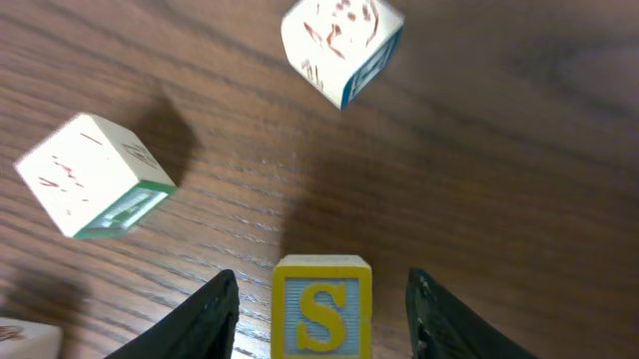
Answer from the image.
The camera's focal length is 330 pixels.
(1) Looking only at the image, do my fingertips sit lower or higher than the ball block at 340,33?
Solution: lower
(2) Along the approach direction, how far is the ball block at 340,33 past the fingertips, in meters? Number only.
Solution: 0.046
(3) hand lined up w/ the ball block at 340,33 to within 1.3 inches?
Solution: nope
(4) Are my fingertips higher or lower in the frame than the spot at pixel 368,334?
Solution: higher
